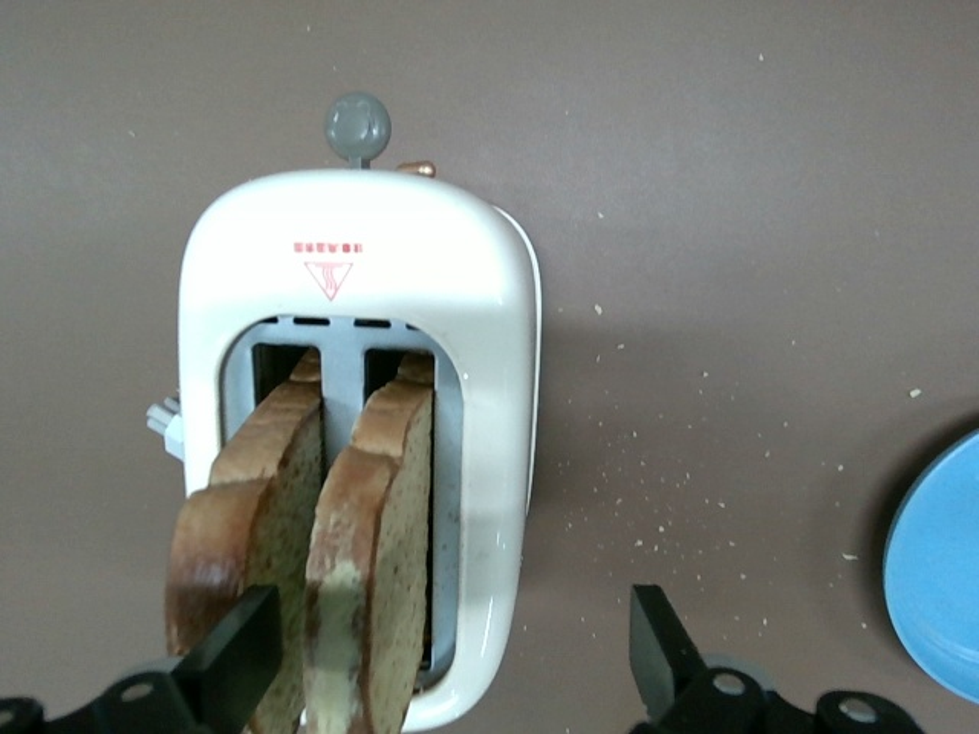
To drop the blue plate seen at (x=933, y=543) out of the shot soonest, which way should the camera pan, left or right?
left
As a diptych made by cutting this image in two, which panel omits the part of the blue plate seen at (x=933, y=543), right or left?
left
